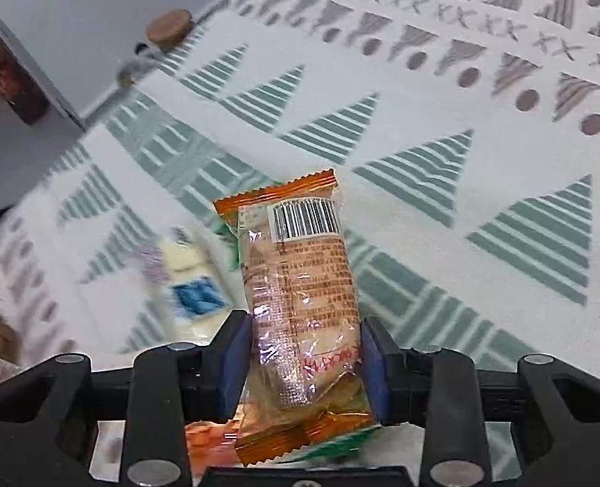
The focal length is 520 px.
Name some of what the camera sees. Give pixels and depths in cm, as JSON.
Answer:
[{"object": "patterned cloth", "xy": [500, 173], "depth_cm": 27.1}]

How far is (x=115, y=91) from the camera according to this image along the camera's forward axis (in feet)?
4.597

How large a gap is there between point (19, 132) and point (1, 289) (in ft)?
5.072

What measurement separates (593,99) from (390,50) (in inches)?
6.37

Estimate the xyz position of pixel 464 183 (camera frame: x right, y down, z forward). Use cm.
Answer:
(9.2, -3.2, 27.7)

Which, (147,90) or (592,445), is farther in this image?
(147,90)

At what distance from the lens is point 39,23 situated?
116.3cm

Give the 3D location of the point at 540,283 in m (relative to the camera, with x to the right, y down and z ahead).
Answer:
(0.113, 0.020, 0.225)

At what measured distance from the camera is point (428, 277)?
256mm

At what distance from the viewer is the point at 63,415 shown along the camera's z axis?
0.072 metres

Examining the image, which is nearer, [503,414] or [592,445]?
[592,445]

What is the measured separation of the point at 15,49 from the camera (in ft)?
4.043

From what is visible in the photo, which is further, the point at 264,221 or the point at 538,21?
the point at 538,21

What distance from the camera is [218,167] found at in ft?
1.248

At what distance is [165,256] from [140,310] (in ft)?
0.163

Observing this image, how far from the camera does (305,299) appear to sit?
14.6cm

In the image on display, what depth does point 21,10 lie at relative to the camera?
1.111m

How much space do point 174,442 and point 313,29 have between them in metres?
0.422
